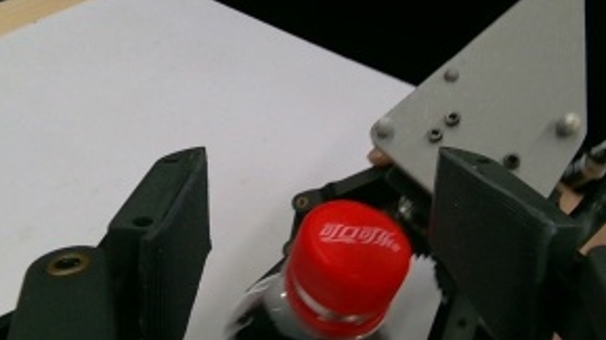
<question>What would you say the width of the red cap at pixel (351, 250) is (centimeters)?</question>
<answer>3.0 cm.</answer>
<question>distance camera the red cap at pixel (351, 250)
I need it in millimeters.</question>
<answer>119 mm.</answer>
